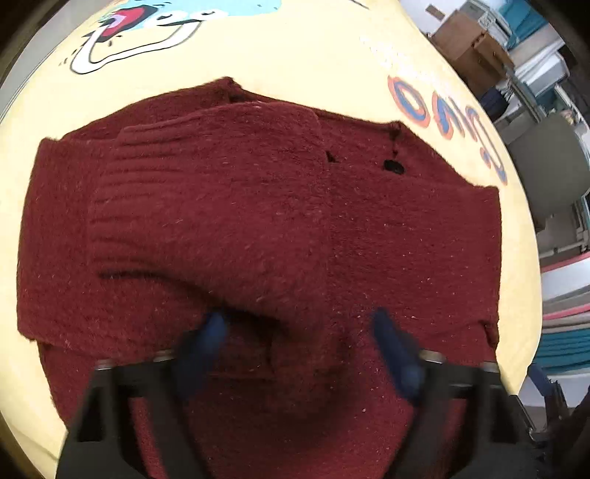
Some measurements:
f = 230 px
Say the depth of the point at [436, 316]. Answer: Approximately 174 millimeters.
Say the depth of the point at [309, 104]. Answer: Approximately 184 millimeters.
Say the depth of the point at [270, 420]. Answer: Approximately 124 millimeters.
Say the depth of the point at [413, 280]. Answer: Approximately 173 millimeters.
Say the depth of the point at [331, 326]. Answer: Approximately 150 millimeters.
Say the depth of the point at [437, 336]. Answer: Approximately 171 millimeters.
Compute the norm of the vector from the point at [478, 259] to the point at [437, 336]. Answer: Approximately 112 millimeters.
